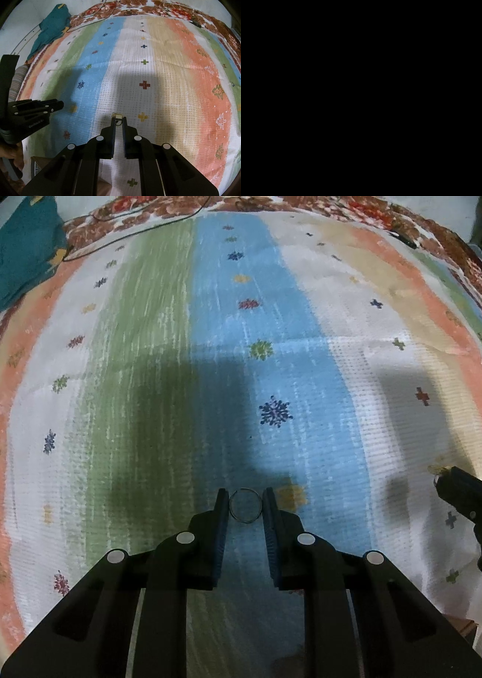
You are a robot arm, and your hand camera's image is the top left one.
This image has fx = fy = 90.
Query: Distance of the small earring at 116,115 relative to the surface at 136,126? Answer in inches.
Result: Approx. 1.6 in
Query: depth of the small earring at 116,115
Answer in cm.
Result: Approx. 12.5 cm
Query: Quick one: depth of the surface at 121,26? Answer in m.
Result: Approx. 0.298 m
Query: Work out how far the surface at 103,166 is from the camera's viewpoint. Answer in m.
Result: Approx. 0.122 m
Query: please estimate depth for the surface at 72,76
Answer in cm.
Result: Approx. 22.3 cm
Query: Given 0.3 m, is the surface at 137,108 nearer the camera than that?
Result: Yes
